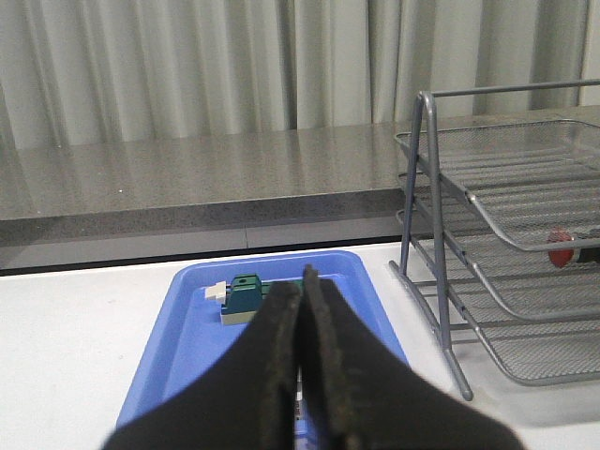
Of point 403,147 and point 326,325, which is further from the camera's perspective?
point 403,147

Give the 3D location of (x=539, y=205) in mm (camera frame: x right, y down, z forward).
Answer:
(228, 2, 442)

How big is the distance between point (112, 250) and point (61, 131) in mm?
650

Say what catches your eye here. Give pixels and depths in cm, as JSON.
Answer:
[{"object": "rack", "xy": [506, 244], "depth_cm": 37.1}]

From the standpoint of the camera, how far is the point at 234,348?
0.085 metres

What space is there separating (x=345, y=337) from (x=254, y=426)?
0.030 m

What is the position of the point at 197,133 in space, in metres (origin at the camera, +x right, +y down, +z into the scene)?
(-0.276, -0.189, 1.230)

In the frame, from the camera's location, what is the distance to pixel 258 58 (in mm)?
1174

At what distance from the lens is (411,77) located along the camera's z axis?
120.8cm

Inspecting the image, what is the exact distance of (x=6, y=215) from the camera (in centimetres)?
73.8

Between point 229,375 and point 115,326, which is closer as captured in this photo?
point 229,375

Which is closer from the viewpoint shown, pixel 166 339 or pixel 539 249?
pixel 539 249

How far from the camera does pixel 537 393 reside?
0.432 metres

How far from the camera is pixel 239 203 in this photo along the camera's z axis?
735mm

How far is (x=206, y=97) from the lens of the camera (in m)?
1.215

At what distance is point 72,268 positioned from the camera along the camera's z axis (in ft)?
2.486

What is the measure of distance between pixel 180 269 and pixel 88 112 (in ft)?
2.299

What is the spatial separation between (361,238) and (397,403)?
2.350 feet
